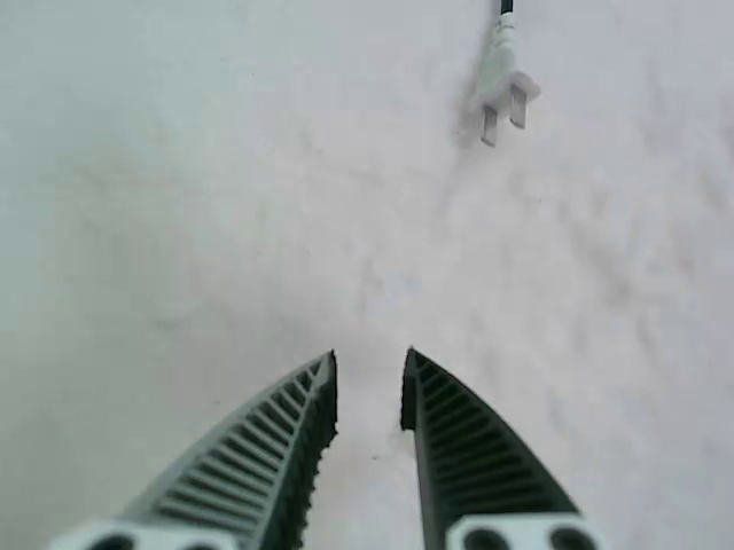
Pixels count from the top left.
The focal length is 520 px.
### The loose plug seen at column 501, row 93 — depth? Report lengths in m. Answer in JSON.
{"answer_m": 0.172}

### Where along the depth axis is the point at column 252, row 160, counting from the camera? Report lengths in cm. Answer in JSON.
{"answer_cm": 19.9}

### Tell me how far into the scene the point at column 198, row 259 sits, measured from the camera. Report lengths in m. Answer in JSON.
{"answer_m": 0.195}

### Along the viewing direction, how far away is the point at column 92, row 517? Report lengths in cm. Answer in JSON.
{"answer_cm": 18.4}

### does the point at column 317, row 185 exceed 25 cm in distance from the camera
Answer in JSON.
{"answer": false}

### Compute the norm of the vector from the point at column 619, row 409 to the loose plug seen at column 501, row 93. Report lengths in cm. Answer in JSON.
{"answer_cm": 10.9}

